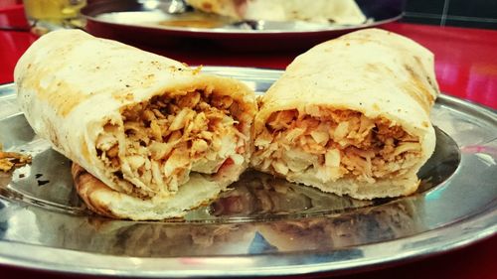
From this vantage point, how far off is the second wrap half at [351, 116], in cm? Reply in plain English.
The z-distance from the camera to the second wrap half at [351, 116] is 37.7 cm.
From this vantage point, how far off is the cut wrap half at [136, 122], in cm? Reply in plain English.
The z-distance from the camera to the cut wrap half at [136, 122] is 35.9 cm.
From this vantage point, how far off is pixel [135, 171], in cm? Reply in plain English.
The z-distance from the camera to pixel [135, 171] is 35.6 cm.
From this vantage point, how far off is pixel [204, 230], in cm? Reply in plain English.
The z-distance from the camera to pixel [204, 230] is 33.7 cm.
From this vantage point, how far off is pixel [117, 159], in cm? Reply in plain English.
The z-distance from the camera to pixel [117, 159] is 35.3 cm.
